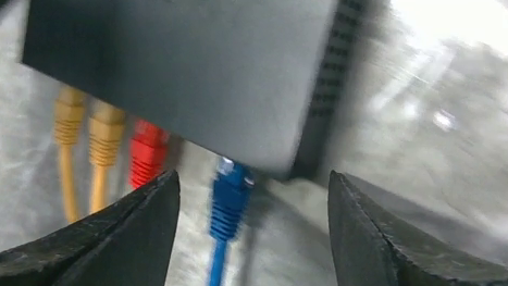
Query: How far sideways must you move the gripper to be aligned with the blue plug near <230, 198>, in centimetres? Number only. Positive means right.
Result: -0.8
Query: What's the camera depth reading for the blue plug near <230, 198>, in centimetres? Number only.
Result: 15.6
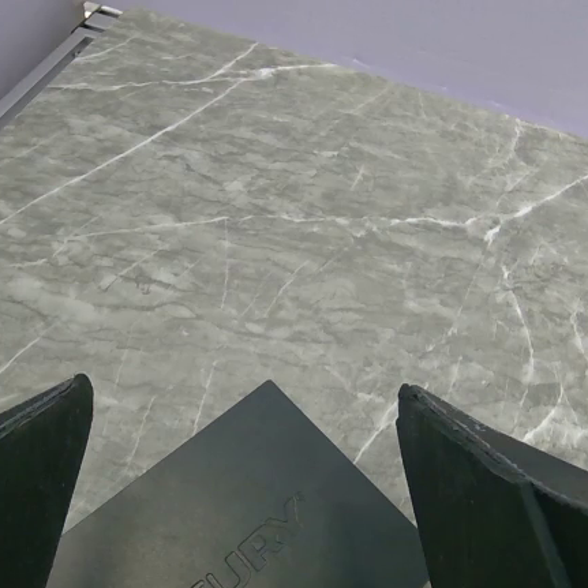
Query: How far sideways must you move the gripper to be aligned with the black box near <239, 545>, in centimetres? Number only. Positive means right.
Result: -0.3
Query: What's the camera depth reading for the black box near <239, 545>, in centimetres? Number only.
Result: 19.3
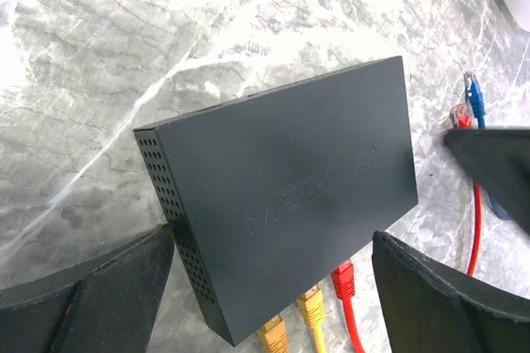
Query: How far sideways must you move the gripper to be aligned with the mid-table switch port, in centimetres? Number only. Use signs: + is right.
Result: 2.1
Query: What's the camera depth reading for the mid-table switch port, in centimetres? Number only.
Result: 19.5
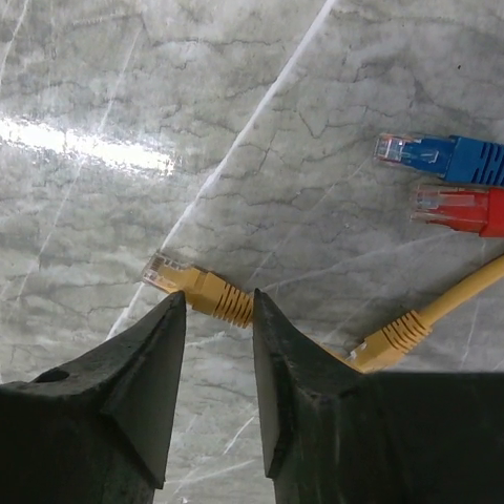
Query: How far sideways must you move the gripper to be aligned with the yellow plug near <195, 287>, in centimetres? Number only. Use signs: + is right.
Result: -0.8
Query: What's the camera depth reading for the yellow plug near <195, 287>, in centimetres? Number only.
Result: 15.0
